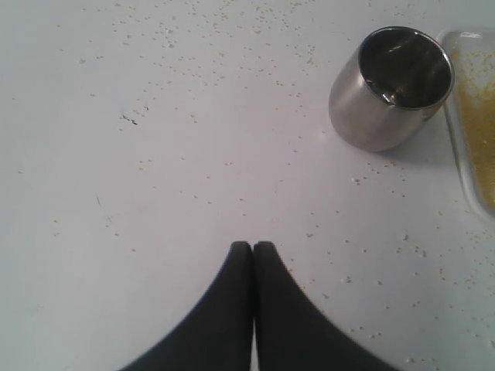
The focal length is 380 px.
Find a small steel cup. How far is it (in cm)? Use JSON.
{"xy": [396, 80], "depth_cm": 29.5}
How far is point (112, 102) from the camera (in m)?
0.305
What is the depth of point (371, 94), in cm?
24.5
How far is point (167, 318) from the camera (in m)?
0.249
